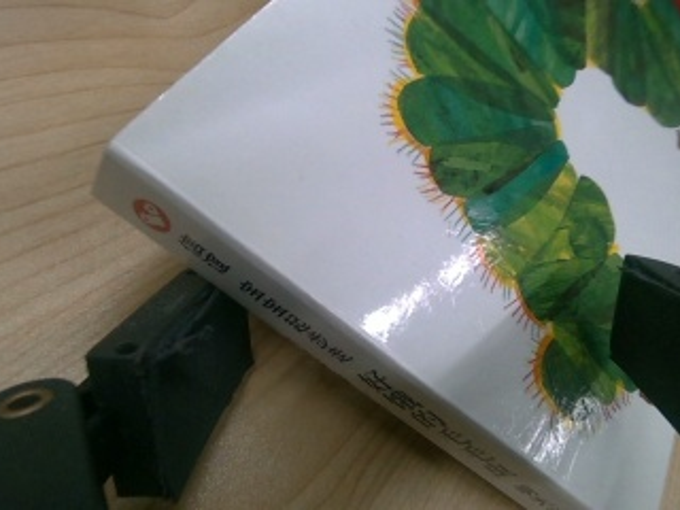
Can you tell how far the spot at 398,62 is from the camera? Roughly is fine. 0.09m
Range to the spot at 530,389? Roughly is fine. 0.08m
How far does the camera sit from the spot at 113,56? Roughly is fine. 0.14m
So how far away from us is the spot at 209,177 in this picture? Roughly is fine. 0.07m
please estimate depth for the spot at 485,451
Roughly is fine. 0.08m
Quick sanity check: the spot at 298,260 more than 0.09m out from the camera? (Y/N) N
